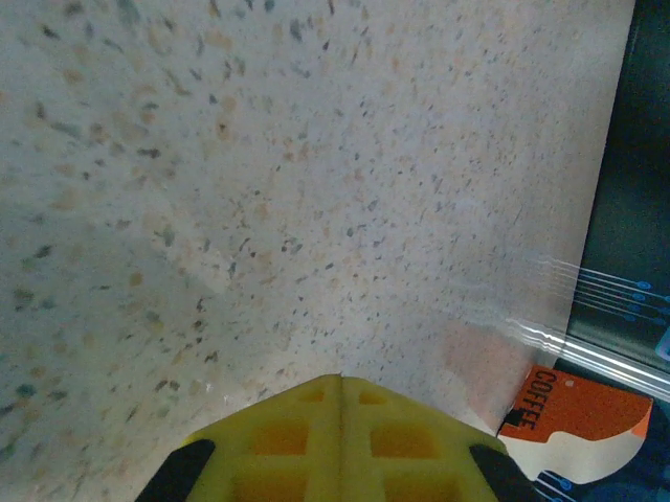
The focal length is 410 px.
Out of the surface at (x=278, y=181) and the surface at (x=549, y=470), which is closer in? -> the surface at (x=278, y=181)
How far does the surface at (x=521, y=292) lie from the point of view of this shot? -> ~331 mm
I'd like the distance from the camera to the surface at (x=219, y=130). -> ~73 mm
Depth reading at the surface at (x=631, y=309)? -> ~685 mm
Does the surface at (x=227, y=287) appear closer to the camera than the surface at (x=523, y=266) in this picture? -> yes
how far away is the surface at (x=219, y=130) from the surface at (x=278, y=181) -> ~19 mm
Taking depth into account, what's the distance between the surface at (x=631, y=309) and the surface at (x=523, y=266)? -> ~528 mm
